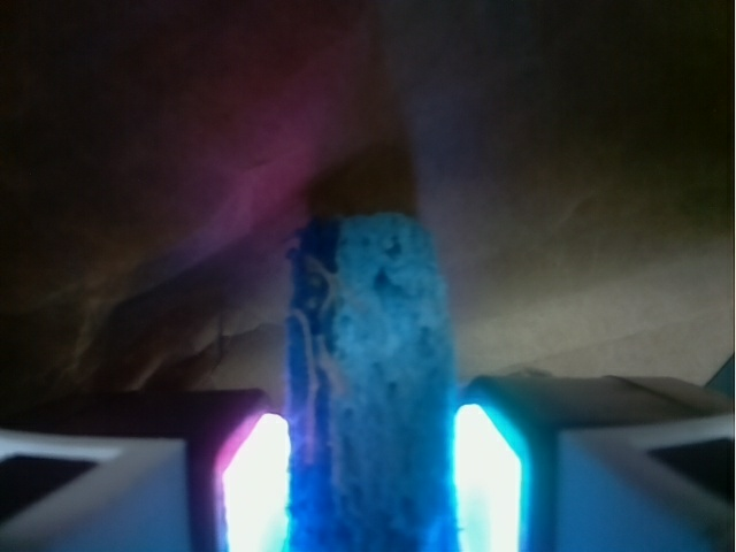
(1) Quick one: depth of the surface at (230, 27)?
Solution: 2.1 inches
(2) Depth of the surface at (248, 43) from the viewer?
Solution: 2.1 inches
